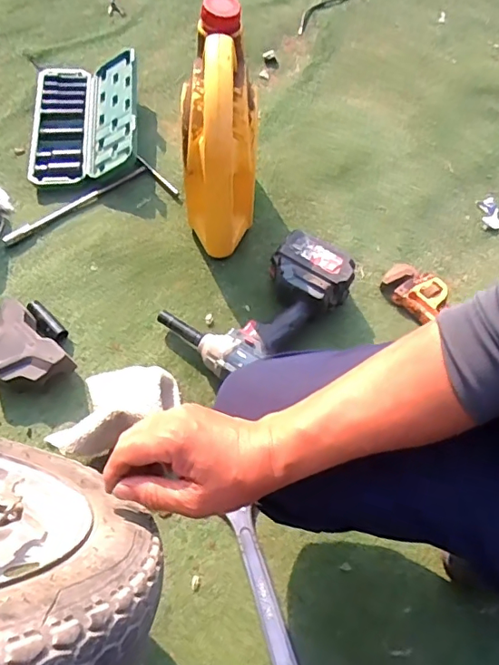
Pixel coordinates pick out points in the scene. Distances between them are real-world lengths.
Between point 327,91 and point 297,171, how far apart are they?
264mm

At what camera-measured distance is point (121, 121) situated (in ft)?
3.17

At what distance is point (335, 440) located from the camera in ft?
1.35

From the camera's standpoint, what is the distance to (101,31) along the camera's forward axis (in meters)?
1.18

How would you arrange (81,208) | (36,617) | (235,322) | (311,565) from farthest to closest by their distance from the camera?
(81,208), (235,322), (311,565), (36,617)

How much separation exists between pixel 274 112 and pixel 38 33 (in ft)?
1.87

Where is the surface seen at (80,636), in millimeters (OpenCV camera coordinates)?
(-90, 163, 281)

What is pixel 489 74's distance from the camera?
3.727 feet

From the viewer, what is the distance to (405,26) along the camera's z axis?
4.008 feet

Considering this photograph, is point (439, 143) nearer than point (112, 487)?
No

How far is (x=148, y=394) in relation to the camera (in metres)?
0.71

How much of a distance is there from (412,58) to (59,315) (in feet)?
3.10

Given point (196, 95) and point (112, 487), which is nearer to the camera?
point (112, 487)

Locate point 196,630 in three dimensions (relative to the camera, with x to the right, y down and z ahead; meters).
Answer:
(-0.064, 0.358, 0.631)

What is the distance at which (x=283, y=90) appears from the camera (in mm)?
1111

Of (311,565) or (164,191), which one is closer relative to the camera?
(311,565)

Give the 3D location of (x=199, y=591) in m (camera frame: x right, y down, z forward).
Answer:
(-0.062, 0.319, 0.648)

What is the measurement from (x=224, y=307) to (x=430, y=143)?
0.55 metres

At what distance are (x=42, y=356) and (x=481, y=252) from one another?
29.12 inches

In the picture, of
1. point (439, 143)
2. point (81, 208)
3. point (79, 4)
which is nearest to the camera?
point (81, 208)

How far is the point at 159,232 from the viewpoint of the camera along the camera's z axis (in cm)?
89.8

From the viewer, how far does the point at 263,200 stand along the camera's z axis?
944 millimetres

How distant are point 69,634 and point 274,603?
41.6 centimetres
